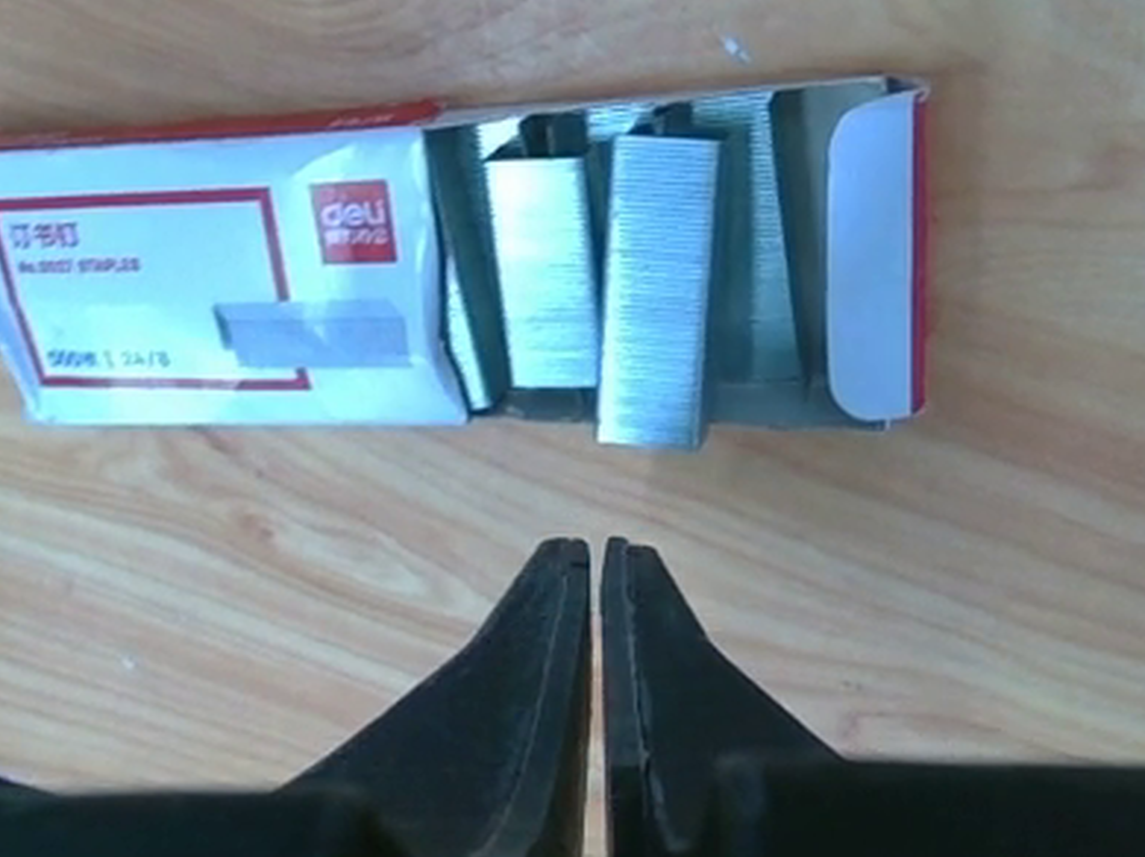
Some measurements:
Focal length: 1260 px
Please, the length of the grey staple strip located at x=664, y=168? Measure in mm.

34mm.

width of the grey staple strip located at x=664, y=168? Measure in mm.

12mm.

